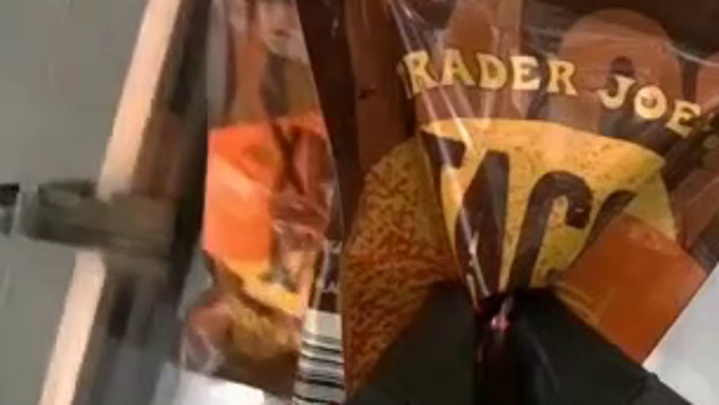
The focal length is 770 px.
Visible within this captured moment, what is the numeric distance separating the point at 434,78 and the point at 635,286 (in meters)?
0.036

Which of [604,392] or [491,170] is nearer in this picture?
[604,392]

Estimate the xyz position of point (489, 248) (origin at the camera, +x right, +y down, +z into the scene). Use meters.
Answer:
(0.016, 0.006, 0.092)

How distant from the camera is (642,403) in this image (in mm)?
67

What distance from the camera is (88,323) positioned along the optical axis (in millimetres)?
261

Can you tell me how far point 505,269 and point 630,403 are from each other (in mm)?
27

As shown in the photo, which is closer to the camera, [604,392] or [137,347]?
[604,392]

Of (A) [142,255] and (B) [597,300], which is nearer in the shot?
(B) [597,300]

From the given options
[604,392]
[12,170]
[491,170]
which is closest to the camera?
[604,392]

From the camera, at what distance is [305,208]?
0.645 feet

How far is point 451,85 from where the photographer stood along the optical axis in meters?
0.091

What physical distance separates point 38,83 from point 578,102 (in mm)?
1367

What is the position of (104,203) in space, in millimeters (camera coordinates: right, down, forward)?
(-82, 0, 256)

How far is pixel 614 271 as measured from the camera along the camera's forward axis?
94 millimetres

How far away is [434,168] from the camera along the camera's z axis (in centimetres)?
9.2

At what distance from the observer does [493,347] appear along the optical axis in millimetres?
89

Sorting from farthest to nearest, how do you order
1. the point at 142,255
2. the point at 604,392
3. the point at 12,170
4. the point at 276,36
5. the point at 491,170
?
the point at 12,170, the point at 142,255, the point at 276,36, the point at 491,170, the point at 604,392

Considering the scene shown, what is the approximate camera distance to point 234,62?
0.199 metres

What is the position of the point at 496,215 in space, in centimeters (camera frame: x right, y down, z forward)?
(1.7, 0.2, 9.1)

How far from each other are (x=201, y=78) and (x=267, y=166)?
0.229 feet

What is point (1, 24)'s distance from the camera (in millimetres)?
1344

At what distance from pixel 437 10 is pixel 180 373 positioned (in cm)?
20.3
